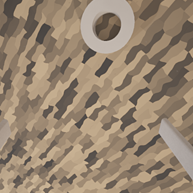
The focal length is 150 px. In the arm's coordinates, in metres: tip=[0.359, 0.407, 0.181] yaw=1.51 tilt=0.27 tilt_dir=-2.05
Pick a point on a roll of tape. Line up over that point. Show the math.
Roll of tape: pixel (100, 9)
Going straight down, the gripper lands at: (104, 87)
Offset right in the picture ≈ -0.006 m
Offset up in the picture ≈ 0.091 m
Picture right, in the arm's axes = (cos(yaw), sin(yaw)) = (cos(1.51), sin(1.51)) = (0.061, 0.998)
Picture up, in the arm's axes = (-sin(yaw), cos(yaw)) = (-0.998, 0.061)
Move = offset right × picture right + offset up × picture up = -0.006 × (0.061, 0.998) + 0.091 × (-0.998, 0.061) = (-0.091, 0.000) m
Target = tip + move = (0.359, 0.407) + (-0.091, 0.000) = (0.268, 0.407) m
Distance to move = √((-0.091)² + 0.000²) = 0.091 m
Lined up before moving (within 0.02 m)? 0.091 ≥ 0.02, so no
